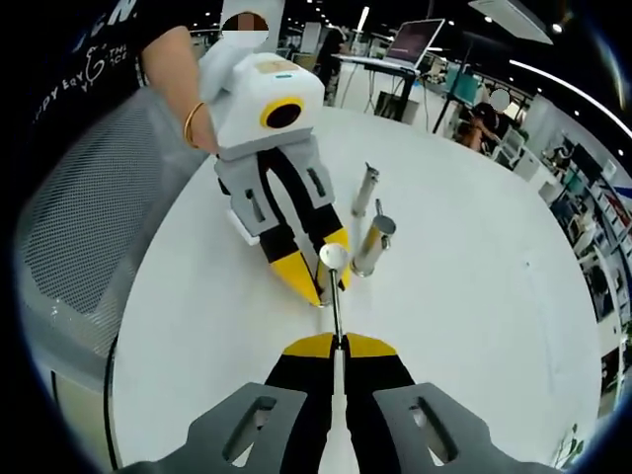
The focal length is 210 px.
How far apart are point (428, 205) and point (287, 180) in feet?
0.726

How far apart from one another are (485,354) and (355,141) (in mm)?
406

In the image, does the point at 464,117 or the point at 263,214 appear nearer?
the point at 263,214

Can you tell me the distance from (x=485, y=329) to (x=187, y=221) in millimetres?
369

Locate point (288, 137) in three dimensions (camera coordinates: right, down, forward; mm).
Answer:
(-30, -77, 140)

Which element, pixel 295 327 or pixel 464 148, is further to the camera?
pixel 464 148

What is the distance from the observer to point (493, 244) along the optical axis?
270 mm

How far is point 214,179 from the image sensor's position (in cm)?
25.0

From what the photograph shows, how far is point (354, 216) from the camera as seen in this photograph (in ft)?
0.807

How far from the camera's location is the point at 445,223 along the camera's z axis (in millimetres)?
273

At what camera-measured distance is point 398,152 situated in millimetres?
384

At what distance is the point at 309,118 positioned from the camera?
0.123 metres

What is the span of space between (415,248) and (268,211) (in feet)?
0.568

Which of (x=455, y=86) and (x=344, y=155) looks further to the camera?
(x=455, y=86)

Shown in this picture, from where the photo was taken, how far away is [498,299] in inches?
8.09

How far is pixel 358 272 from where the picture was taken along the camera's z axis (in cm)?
19.8

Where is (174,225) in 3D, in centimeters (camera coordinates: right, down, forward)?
(-18.0, -1.8, 19.5)
